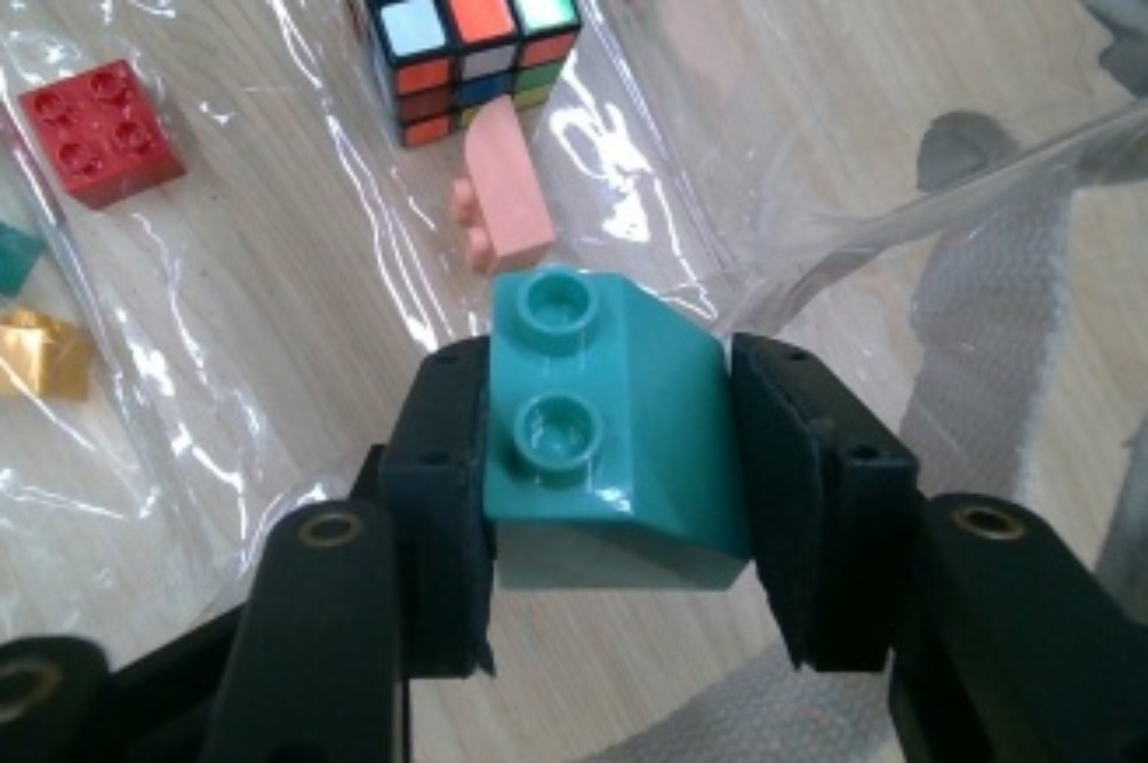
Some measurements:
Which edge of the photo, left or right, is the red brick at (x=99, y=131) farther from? Right.
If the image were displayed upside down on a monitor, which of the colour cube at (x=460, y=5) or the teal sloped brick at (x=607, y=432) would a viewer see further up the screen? The teal sloped brick.
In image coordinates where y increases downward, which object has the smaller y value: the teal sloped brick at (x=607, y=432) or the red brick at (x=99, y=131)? The red brick.
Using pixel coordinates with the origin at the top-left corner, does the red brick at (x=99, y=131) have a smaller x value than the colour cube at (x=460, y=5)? Yes.
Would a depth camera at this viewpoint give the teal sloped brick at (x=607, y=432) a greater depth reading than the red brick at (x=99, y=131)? No.
